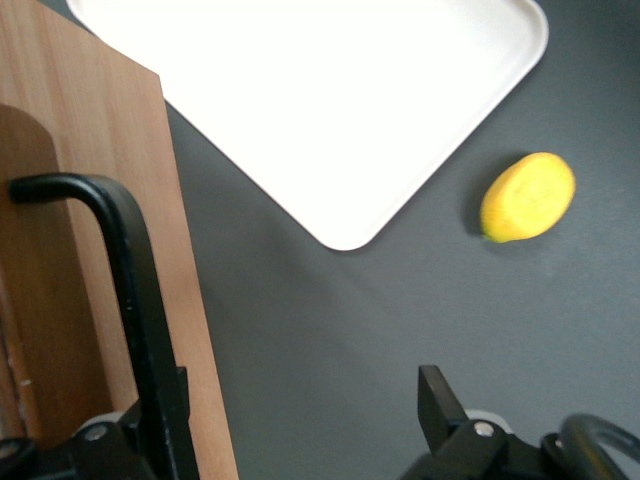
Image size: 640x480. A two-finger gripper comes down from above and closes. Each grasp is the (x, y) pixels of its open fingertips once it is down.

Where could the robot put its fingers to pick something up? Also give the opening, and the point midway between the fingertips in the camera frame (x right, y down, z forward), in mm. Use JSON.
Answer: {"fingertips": [[476, 169], [557, 230]], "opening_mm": 90, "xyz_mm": [169, -35, 338]}

